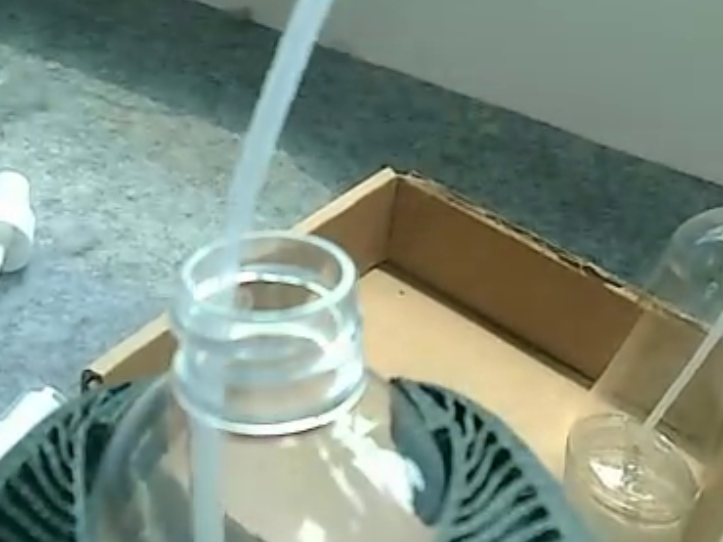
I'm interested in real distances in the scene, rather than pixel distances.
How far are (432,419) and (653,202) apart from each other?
35.0 centimetres

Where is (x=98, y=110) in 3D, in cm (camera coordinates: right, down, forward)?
(-12.2, -7.4, 40.0)

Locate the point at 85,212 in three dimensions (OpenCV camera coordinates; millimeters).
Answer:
(-109, -23, 342)

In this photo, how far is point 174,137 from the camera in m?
0.39

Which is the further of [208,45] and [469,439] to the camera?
[208,45]

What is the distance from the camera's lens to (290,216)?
14.35 inches

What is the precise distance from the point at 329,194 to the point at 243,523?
0.954 ft

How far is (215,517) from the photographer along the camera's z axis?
0.318 ft

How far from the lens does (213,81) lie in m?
0.44

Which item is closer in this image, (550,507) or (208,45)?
(550,507)

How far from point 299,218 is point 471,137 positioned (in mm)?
122

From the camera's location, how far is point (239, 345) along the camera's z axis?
3.81 inches

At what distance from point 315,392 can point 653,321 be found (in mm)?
180

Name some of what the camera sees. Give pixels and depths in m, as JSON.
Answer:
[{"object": "cardboard box", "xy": [505, 255], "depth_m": 0.319}, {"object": "open bottle", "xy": [266, 333], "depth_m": 0.097}]

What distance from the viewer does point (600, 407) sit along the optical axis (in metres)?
0.29

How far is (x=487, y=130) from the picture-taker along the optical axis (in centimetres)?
45.3

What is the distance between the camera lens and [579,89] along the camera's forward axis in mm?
454

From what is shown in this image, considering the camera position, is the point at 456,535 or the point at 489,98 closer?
the point at 456,535
